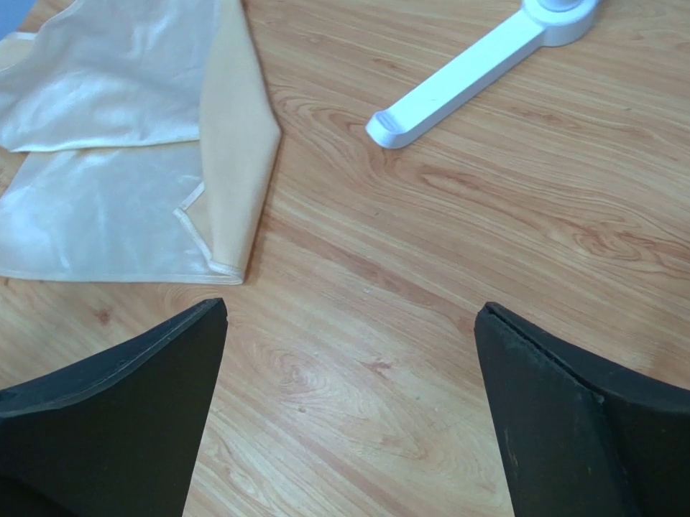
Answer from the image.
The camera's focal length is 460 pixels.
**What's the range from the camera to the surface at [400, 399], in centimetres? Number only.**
34.3

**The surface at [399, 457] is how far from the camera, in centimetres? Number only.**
33.3

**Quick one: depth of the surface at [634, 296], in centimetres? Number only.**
31.9

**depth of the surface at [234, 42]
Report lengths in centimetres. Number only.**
47.2

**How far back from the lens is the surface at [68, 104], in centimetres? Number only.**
51.4

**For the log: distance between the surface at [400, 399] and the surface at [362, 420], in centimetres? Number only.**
3.3

